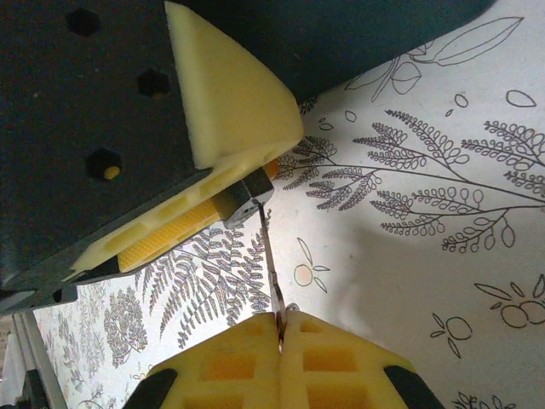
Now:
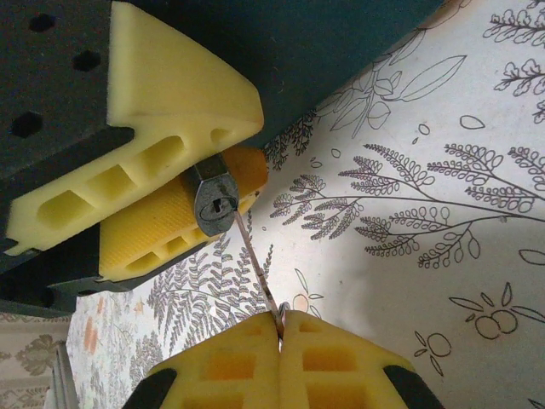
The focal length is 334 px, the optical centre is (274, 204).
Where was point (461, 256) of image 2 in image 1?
[493, 244]
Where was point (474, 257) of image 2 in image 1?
[507, 246]
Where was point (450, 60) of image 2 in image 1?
[502, 22]
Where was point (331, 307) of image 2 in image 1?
[339, 281]
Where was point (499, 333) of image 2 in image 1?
[526, 323]
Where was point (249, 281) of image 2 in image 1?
[243, 246]
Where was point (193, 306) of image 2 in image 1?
[176, 265]
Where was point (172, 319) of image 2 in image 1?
[151, 277]
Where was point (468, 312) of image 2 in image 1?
[495, 300]
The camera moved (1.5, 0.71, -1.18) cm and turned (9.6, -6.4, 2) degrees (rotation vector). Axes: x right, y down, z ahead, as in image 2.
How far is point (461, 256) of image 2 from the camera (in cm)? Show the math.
Match in image 1: (493, 244)
Lens distortion: small
Corrected for the turn = (493, 244) rotated by (-9.6, 6.4, -2) degrees = (563, 299)
Parallax in x = 563 − 461 = 102 px
Pixels from centre = 563 − 274 = 289 px
Depth = (focal length × move right − pixels from centre × move ahead) ÷ parallax = (334 × 1.5 − 289 × (-1.18)) ÷ 102 = (501 − (-341.02)) ÷ 102 = 842.02 ÷ 102 = 8.3 cm
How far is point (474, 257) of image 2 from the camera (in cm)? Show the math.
Match in image 1: (507, 246)
Lens distortion: small
Corrected for the turn = (507, 246) rotated by (-9.6, 6.4, -2) degrees = (580, 301)
Parallax in x = 580 − 474 = 106 px
Pixels from centre = 580 − 274 = 306 px
Depth = (focal length × move right − pixels from centre × move ahead) ÷ parallax = (334 × 1.5 − 306 × (-1.18)) ÷ 106 = (501 − (-361.08)) ÷ 106 = 862.08 ÷ 106 = 8.1 cm
